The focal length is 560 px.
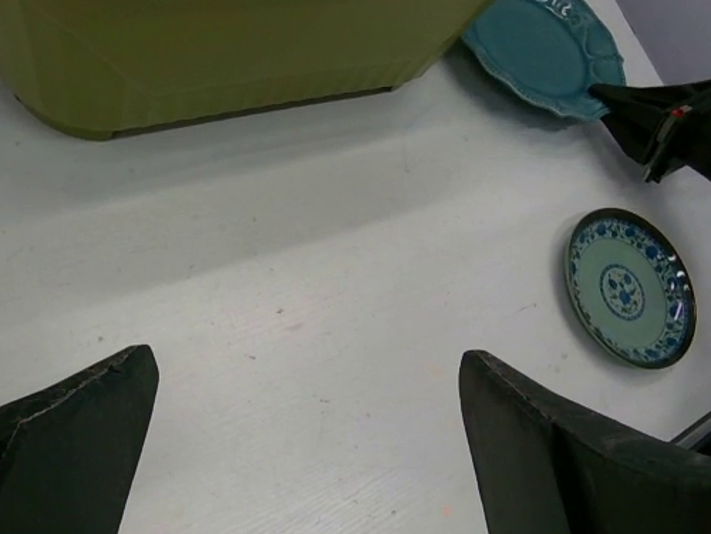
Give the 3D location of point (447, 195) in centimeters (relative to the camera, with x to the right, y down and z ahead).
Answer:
(7.6, -5.9, 47.5)

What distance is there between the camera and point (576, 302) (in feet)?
1.564

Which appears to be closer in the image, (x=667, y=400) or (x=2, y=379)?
(x=2, y=379)

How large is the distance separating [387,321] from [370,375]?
0.043 metres

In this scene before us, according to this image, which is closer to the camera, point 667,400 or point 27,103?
point 27,103

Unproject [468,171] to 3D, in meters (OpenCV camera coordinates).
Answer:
(0.097, -0.082, 0.494)

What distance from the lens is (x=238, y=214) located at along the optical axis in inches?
15.44

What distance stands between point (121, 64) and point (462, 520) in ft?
1.167

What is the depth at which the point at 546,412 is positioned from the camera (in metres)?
0.097

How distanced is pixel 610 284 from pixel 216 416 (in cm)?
37.0

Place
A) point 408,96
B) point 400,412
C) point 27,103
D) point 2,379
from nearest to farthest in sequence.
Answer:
point 2,379 → point 27,103 → point 400,412 → point 408,96

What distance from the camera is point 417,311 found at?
424 mm

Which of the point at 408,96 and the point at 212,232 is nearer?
the point at 212,232

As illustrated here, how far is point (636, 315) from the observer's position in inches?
20.25

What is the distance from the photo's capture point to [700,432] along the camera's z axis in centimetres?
50.4

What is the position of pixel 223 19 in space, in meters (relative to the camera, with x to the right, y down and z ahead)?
(-0.067, -0.125, 0.285)

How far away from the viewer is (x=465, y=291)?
44.9 cm

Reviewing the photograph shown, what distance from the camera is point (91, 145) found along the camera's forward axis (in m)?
0.365

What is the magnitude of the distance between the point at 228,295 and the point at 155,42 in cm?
15.9

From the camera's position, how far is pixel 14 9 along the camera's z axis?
0.248m

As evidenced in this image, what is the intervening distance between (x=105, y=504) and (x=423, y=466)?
302 millimetres

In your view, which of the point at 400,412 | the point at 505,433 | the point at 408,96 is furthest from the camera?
the point at 408,96
